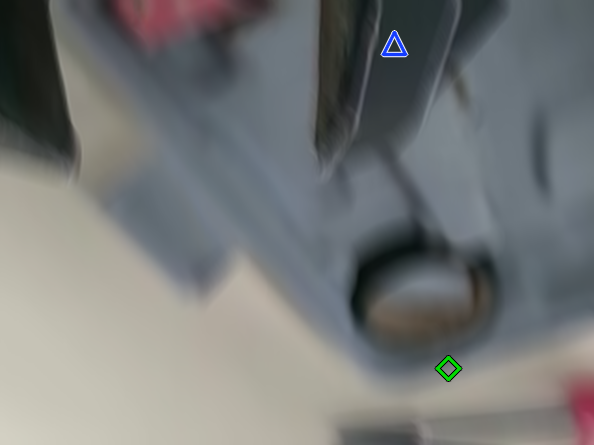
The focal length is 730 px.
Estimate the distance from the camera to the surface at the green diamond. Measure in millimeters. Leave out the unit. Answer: 235
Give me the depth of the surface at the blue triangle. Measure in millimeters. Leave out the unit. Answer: 66
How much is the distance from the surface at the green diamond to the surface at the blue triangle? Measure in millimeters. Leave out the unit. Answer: 184
